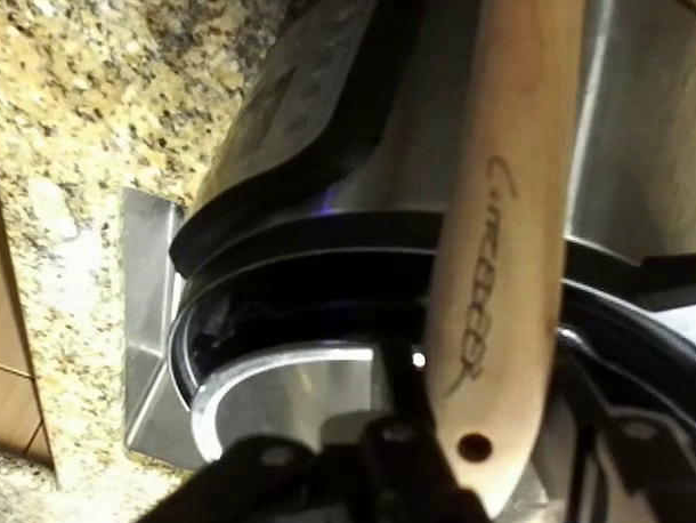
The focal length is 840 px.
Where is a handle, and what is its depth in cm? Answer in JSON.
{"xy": [500, 249], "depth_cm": 14.9}
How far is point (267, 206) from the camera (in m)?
0.28
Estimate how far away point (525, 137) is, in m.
0.15
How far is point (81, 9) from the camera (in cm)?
45.5
